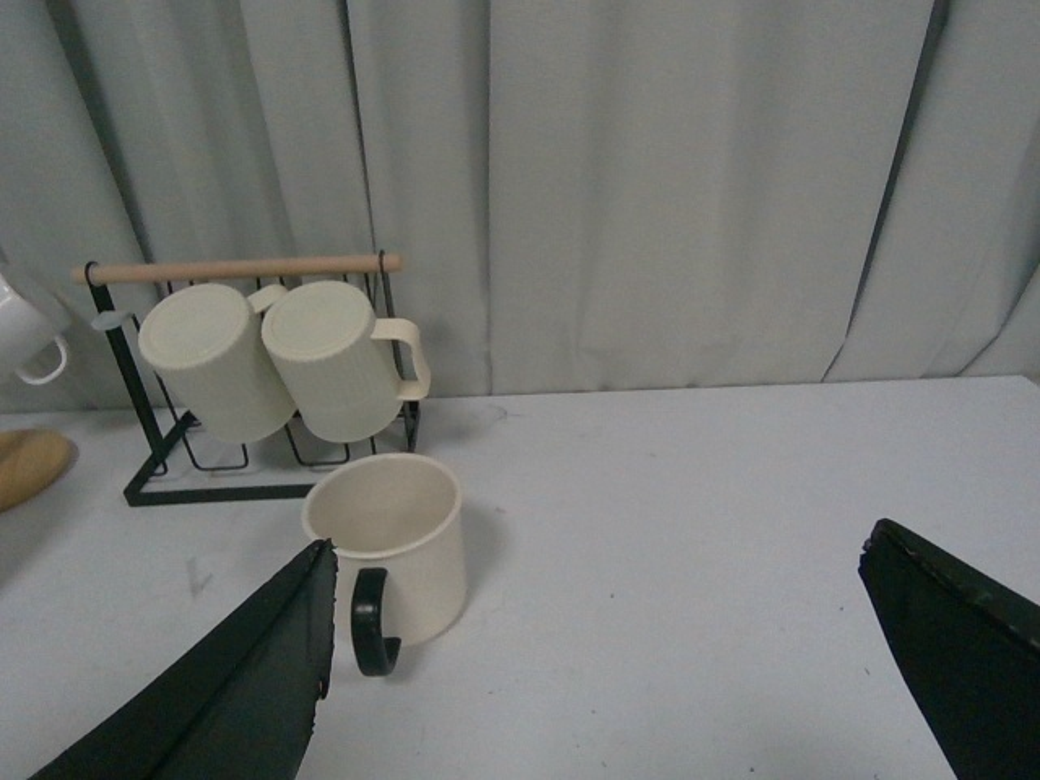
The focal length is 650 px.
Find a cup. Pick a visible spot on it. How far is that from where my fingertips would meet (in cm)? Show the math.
Where the fingertips would meet: at (571, 543), depth ≈ 10.0 cm
Cup: at (384, 507), depth ≈ 44.0 cm
Forward = object depth − fingertip depth = 44.0 − 10.0 = 34.0 cm
Right of the fingertips ≈ -10.1 cm
Down from the fingertips ≈ 5.2 cm
Straight-line distance = √(forward² + right² + down²) = √(34.0² + (-10.1)² + 5.2²) = 35.8 cm
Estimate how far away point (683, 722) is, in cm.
34.9
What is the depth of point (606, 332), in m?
0.605
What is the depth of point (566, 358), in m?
0.625
